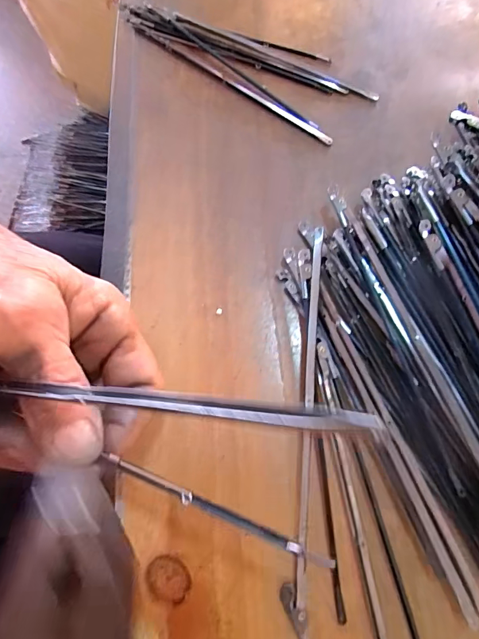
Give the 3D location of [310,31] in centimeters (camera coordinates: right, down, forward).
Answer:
(5.6, -22.9, 29.4)

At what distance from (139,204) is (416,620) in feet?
0.855

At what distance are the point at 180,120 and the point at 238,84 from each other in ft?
0.163

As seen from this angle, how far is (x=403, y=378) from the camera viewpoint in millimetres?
218

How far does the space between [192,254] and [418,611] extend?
0.687 feet

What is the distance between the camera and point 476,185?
0.192 metres

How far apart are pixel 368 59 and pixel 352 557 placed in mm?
321

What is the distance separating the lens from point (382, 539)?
8.11 inches

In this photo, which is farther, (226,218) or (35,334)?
(226,218)

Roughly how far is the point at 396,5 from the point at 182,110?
20.9cm

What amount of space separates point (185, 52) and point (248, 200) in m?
0.136

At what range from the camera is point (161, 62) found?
295 millimetres

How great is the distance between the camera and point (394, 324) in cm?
22.0

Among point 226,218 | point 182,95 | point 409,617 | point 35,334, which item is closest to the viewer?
point 35,334

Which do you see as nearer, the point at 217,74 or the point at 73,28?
the point at 217,74

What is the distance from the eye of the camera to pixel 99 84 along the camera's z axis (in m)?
0.819

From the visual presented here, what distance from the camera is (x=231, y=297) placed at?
0.244m

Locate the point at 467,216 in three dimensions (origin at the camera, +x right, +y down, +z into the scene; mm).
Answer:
(115, -52, 191)

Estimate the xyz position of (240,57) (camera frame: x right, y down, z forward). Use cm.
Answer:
(0.1, -19.6, 28.5)

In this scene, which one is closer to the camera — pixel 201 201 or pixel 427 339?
pixel 427 339

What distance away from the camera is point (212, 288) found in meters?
0.247

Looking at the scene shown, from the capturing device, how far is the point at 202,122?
279 mm

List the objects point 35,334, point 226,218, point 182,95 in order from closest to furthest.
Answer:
point 35,334
point 226,218
point 182,95
